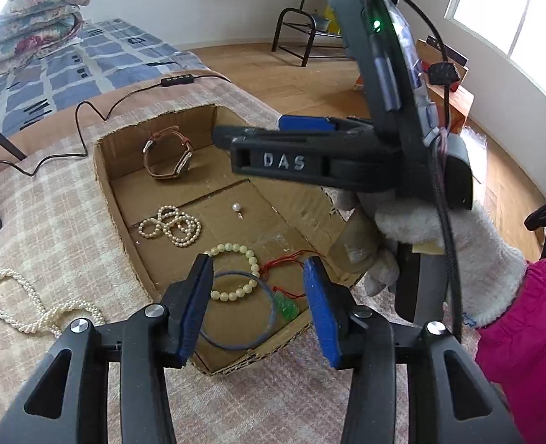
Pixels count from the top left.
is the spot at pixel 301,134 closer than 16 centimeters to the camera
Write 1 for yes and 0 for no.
1
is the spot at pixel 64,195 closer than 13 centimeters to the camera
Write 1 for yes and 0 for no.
0
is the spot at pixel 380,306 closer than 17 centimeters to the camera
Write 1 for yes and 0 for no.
0
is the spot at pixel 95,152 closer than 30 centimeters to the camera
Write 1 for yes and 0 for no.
1
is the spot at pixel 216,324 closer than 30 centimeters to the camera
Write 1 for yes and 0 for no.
1
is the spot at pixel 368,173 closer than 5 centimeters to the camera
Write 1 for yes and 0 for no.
0
